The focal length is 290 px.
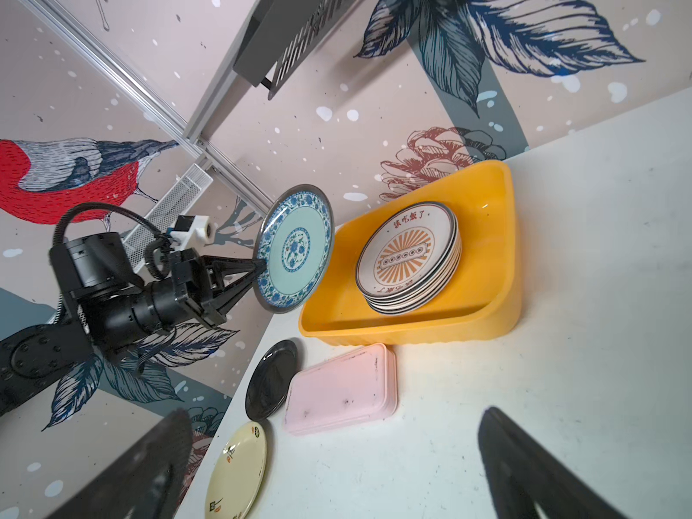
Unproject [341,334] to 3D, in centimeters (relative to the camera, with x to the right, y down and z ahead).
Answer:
(-0.7, 10.0, 41.8)

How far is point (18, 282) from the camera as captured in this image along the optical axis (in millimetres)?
511

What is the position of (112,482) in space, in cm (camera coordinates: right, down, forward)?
(-5.2, 4.6, 6.3)

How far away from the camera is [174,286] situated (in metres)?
0.320

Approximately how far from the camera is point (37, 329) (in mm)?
275

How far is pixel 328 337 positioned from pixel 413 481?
20.1cm

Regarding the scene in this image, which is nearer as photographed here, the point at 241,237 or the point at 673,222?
the point at 673,222

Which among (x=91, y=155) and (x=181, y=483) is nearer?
(x=181, y=483)

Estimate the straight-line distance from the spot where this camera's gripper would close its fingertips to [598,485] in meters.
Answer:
0.261

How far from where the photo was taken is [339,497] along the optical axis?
356 millimetres

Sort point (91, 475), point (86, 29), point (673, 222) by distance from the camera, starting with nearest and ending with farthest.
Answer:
1. point (673, 222)
2. point (91, 475)
3. point (86, 29)

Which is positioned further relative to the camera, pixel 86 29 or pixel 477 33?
pixel 86 29

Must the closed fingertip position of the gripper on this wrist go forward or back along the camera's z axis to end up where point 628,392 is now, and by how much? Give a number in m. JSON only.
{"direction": "forward", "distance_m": 0.152}

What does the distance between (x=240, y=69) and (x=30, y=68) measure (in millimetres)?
542

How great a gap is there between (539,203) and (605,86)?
6.74 inches

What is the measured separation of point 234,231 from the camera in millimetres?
800

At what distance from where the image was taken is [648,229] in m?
0.303

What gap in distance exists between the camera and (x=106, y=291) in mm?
326

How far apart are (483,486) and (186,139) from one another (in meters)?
0.844

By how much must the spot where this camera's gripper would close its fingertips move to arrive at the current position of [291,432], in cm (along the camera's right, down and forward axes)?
(-7.9, 19.7, 34.8)

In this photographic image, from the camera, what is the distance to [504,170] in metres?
0.380

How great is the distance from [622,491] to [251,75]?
535 mm

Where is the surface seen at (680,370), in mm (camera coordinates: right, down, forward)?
(258, 80, 235)

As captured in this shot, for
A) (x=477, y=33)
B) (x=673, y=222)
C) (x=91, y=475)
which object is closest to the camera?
(x=673, y=222)

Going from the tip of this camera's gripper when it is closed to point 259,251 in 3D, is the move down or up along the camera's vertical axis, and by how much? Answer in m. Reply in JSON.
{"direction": "up", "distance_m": 0.060}

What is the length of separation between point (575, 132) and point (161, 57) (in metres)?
0.785

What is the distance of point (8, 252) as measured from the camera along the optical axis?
1.665ft
